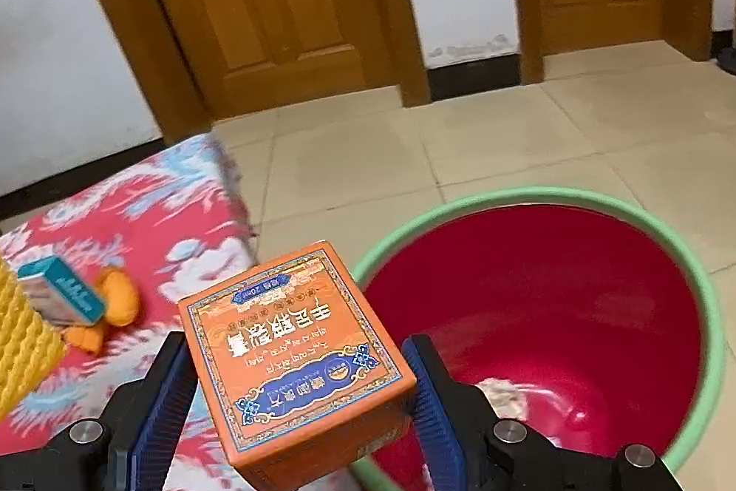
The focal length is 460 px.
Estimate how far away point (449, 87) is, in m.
1.485
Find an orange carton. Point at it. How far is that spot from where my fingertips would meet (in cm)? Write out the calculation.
Where the fingertips would meet: pixel (306, 351), depth ≈ 12.9 cm
Orange carton: pixel (303, 377), depth ≈ 9.5 cm
Ahead = object depth - fingertip depth = 9.5 - 12.9 = -3.4 cm
Right of the fingertips ≈ -0.1 cm
Down from the fingertips ≈ -0.4 cm
Distance = √(ahead² + right² + down²) = √((-3.4)² + (-0.1)² + (-0.4)²) = 3.4 cm
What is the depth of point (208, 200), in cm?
38.5
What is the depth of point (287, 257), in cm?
11.8
